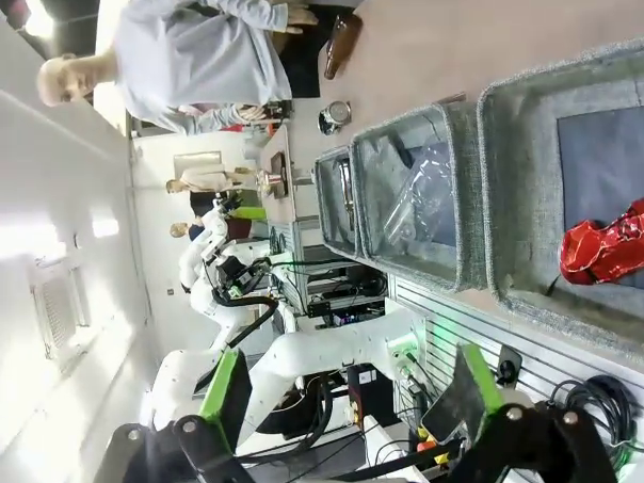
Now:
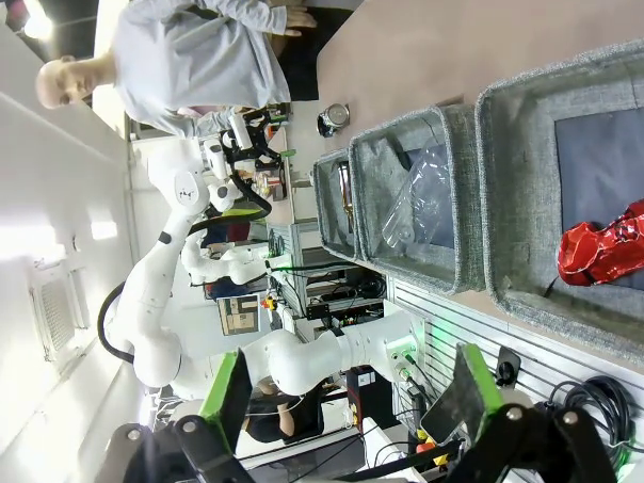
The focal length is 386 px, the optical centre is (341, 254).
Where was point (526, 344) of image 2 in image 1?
[527, 343]
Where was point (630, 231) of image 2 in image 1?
[633, 230]
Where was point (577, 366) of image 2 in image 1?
[579, 365]
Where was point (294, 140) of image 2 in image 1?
[296, 137]
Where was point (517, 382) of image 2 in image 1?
[518, 381]
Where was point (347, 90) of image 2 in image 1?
[348, 87]
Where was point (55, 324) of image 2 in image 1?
[57, 322]
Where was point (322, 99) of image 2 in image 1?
[323, 97]
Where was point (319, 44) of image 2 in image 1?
[320, 41]
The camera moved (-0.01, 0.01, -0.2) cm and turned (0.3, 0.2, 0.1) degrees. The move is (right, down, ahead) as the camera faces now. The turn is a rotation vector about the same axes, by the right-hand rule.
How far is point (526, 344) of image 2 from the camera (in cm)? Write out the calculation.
In image 1: (527, 343)
Lens distortion: too large to triangulate
Depth by eye ≈ 61.4 cm
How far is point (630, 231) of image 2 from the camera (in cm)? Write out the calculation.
In image 1: (633, 230)
Lens distortion: too large to triangulate
Depth by eye ≈ 23.8 cm
